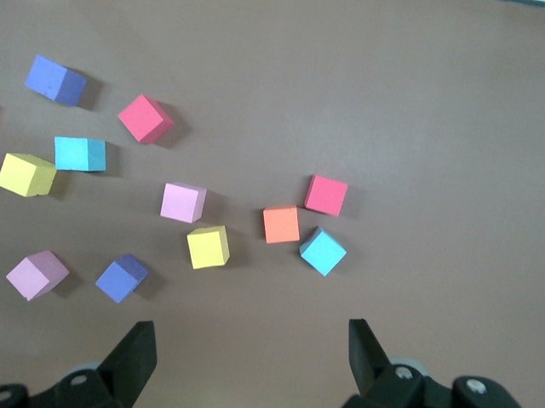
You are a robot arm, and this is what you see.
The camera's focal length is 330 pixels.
Prompt: How far into the scene is the spot at pixel (65, 34), counting from the camera? A rough figure will do. Use a full sentence.
Response: The camera's distance to the spot at pixel (65, 34) comes out to 0.63 m.

Prompt: Can you tell how far the spot at pixel (439, 204) is from the camera? A rough figure will do. Use a full sentence.
Response: From the look of it, the spot at pixel (439, 204) is 0.63 m from the camera.

Prompt: how far away is the spot at pixel (419, 204) from the camera in this shot
A rough figure will do. Use a full sentence.
Response: The range from the camera to the spot at pixel (419, 204) is 0.63 m.

Prompt: Guess how far the spot at pixel (417, 390) is from the lens. A rough figure will do. Use a full sentence.
Response: Seen from the camera, the spot at pixel (417, 390) lies at a depth of 0.10 m.

Prompt: In this picture, how far from the camera is the spot at pixel (397, 190)? A rough figure will do. Use a full sentence.
Response: In this image, the depth of the spot at pixel (397, 190) is roughly 0.63 m.

